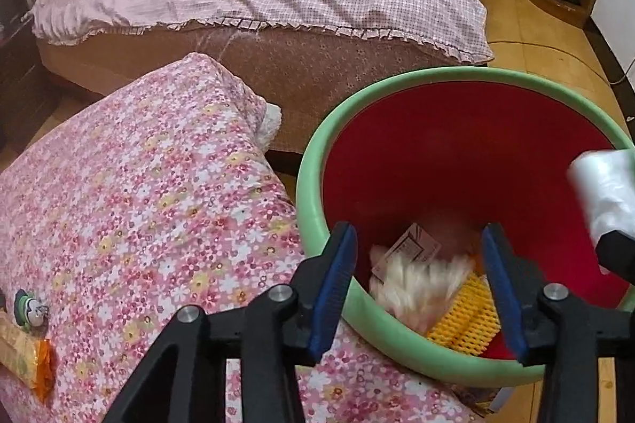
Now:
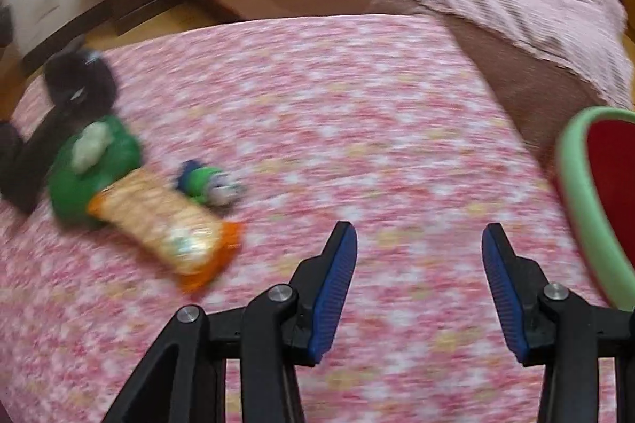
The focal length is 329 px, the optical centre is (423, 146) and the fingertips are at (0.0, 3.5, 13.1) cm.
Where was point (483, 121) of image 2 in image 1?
[214, 165]
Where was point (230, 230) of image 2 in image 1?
[43, 347]
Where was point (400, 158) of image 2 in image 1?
[136, 241]
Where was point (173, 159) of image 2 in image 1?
[14, 293]
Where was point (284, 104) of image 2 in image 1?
[66, 212]
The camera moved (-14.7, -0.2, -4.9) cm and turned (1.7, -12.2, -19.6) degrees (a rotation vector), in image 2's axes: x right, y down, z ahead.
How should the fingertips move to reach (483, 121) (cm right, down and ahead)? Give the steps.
Same point in image 1: (214, 165)
Lens distortion: too large to triangulate
Depth by eye ≈ 26.8 cm
Right of the camera = (x - centre x) × depth / focal length = (483 - 423) × 26.8 / 329 = 4.9 cm
Down from the camera = (y - centre y) × depth / focal length = (121 - 146) × 26.8 / 329 = -2.0 cm
From the fingertips = (right, down, depth) - fingertips = (4.9, -2.0, 26.8) - (0.0, 3.5, 13.1) = (4.9, -5.5, 13.7) cm
If I closed now, would that point be between the fingertips? no
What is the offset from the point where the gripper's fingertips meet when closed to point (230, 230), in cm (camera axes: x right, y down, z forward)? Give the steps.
Same point in image 1: (43, 347)
Lens distortion: too large to triangulate
Depth by eye ≈ 15.5 cm
Right of the camera ≈ -10.7 cm
Down from the camera ≈ 4.7 cm
From the fingertips = (right, down, depth) - fingertips = (-10.7, 4.7, 15.5) - (0.0, 3.5, 13.1) = (-10.7, 1.2, 2.4) cm
If I closed now, would that point be between the fingertips? no
